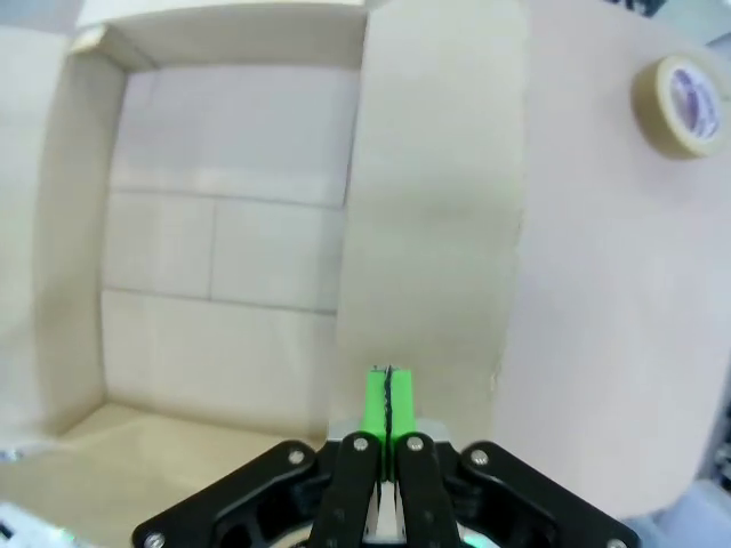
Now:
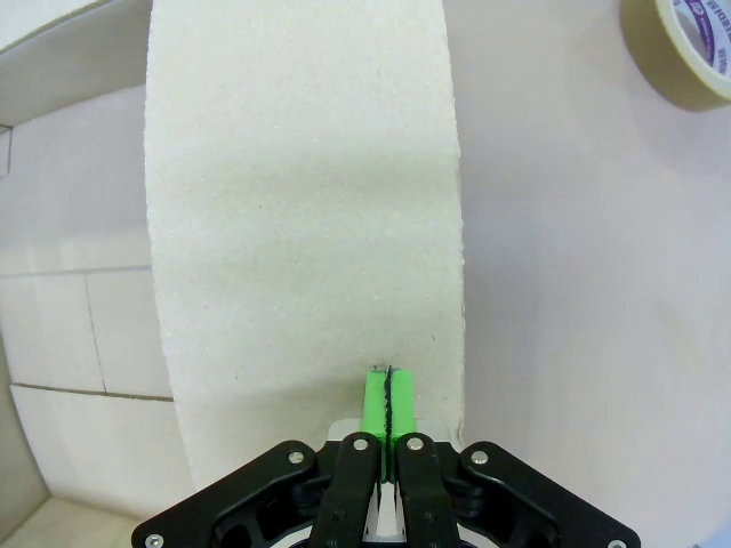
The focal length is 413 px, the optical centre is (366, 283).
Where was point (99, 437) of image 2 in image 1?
[188, 340]
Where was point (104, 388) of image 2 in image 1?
[209, 295]
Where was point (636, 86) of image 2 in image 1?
[636, 139]
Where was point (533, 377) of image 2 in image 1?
[544, 326]
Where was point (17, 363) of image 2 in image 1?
[115, 268]
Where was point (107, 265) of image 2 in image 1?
[241, 195]
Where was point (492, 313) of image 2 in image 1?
[522, 275]
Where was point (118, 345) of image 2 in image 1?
[234, 260]
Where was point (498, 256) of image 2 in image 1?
[530, 236]
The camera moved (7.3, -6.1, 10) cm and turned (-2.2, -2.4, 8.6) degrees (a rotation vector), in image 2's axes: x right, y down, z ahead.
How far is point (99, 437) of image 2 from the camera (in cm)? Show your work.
Match in image 1: (188, 340)
Lens distortion: too large to triangulate
Depth by eye ~ 26.8 cm
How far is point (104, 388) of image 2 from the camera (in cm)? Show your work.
Match in image 1: (209, 295)
Lens distortion: too large to triangulate
Depth by eye ~ 26.2 cm
